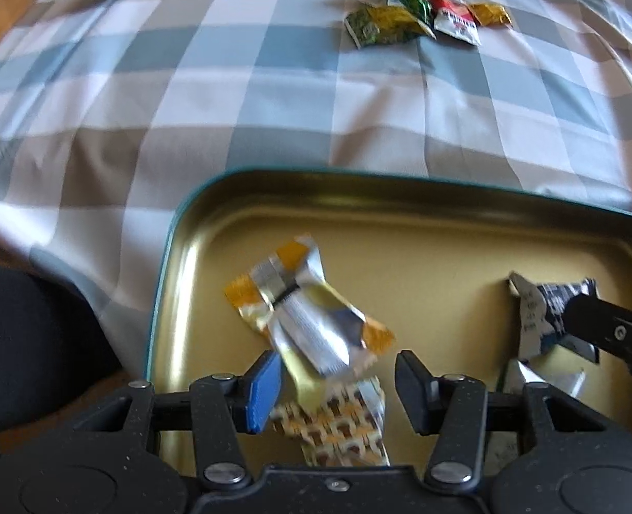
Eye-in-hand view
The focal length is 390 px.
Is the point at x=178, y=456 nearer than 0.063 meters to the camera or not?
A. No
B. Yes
A

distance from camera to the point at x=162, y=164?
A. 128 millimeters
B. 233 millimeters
B

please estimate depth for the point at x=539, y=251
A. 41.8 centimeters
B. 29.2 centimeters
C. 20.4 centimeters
C

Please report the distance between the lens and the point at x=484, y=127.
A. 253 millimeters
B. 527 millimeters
A

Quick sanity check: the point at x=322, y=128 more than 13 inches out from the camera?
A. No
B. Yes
A

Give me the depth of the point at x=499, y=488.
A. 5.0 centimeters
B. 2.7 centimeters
A

